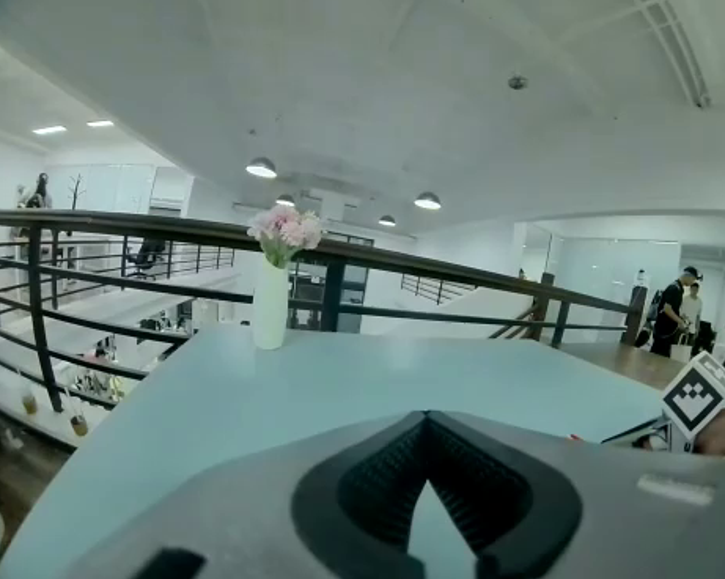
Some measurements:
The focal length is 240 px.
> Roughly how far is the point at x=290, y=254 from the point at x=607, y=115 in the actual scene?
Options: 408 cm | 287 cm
408 cm
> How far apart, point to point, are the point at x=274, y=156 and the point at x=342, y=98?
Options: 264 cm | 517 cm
264 cm
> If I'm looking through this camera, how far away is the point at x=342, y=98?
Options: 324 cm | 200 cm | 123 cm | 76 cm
324 cm
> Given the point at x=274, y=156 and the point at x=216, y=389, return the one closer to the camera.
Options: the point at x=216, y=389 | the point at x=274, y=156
the point at x=216, y=389
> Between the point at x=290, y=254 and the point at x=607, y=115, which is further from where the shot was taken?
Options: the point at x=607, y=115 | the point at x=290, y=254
the point at x=607, y=115
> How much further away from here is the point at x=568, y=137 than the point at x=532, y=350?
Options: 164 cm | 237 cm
164 cm
